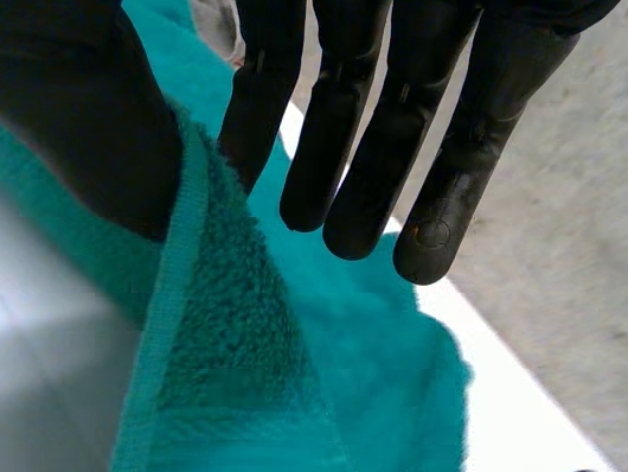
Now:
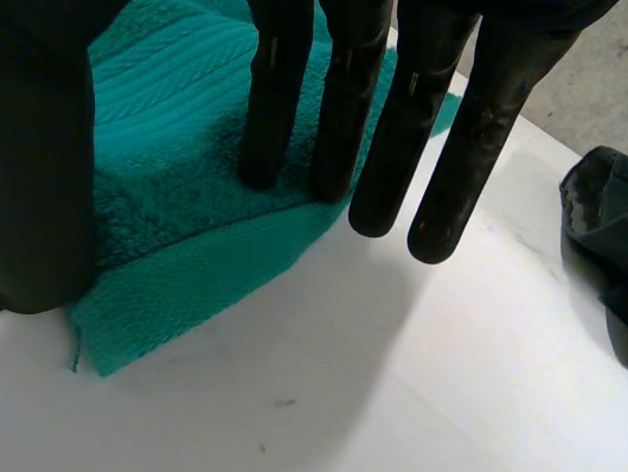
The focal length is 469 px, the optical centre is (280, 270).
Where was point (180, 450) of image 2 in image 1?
out of view
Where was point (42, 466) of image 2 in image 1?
out of view
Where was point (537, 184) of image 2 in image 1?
out of view
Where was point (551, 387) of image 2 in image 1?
out of view
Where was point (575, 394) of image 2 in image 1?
out of view
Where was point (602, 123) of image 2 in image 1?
[590, 391]
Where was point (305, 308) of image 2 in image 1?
out of view
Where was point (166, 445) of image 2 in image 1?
out of view
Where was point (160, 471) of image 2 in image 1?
out of view
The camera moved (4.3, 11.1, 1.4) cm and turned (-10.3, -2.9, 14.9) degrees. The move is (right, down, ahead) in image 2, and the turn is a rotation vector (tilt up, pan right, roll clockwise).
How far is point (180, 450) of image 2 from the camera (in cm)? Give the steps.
In image 1: out of view, so can't triangulate
Depth: about 9.2 cm
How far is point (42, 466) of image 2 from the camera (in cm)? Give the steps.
In image 1: out of view, so can't triangulate
Depth: about 8.0 cm
